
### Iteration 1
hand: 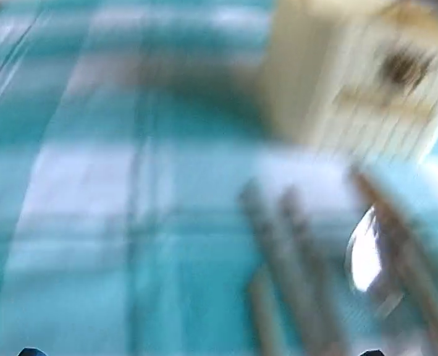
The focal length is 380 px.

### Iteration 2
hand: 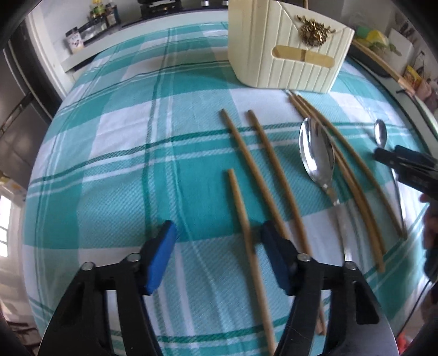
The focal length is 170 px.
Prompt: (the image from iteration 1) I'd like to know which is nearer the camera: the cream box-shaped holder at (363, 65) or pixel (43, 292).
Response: pixel (43, 292)

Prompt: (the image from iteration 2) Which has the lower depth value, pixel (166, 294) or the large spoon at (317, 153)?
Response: pixel (166, 294)

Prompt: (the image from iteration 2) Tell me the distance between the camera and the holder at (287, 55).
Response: 0.150 m

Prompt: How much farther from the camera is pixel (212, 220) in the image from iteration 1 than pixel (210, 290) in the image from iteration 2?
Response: 0.157 m

